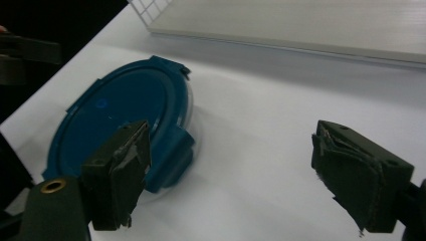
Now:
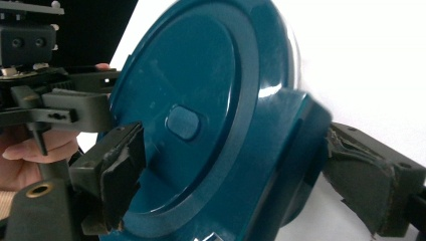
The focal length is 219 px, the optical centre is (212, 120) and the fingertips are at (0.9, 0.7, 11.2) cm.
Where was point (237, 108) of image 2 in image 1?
[159, 130]
